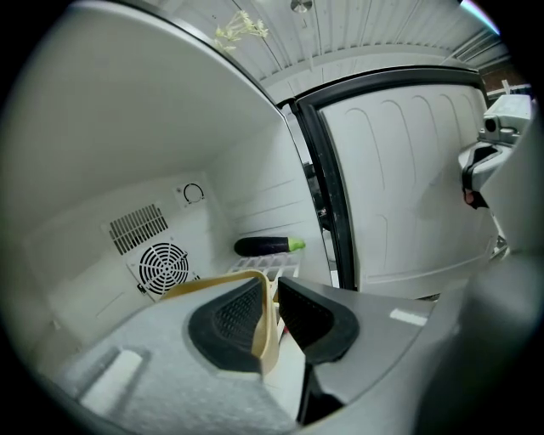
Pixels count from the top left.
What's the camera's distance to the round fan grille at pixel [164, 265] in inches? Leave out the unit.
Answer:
6.3
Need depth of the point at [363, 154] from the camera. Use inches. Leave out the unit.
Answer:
6.4
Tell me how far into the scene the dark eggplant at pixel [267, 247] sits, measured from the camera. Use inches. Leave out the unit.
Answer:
10.2
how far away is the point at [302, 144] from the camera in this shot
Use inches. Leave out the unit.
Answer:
7.8
